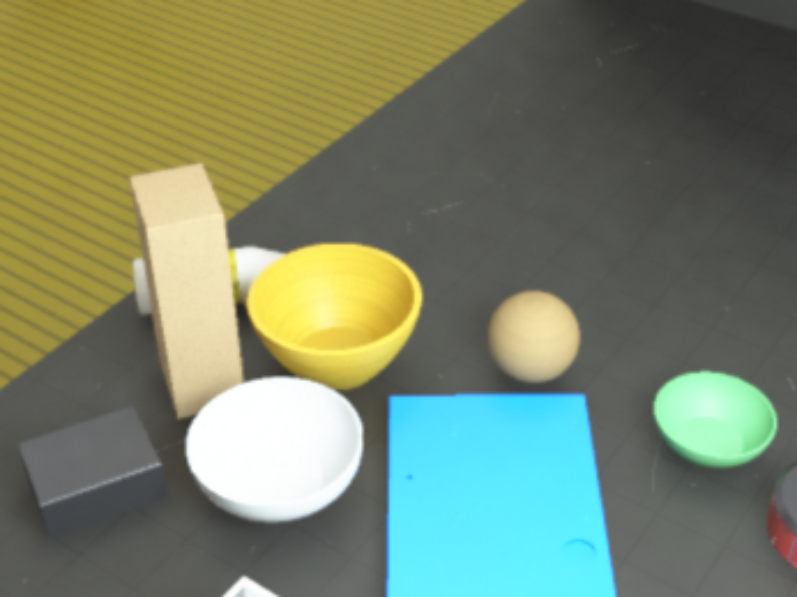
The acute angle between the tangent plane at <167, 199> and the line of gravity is 90 degrees.
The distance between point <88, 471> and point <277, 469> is 13 centimeters.
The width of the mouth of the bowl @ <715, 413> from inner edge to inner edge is 8 centimeters.
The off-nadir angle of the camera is 50 degrees.
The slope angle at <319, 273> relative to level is 69 degrees.
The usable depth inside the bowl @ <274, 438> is 4 centimeters.
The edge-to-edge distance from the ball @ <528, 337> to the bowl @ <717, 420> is 7 centimeters.
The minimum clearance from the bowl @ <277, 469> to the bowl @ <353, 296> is 1 centimeter.
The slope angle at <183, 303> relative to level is 90 degrees.
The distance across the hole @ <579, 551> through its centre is 2 centimeters.
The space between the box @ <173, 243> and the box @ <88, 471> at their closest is 3 centimeters.
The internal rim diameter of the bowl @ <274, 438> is 11 centimeters.
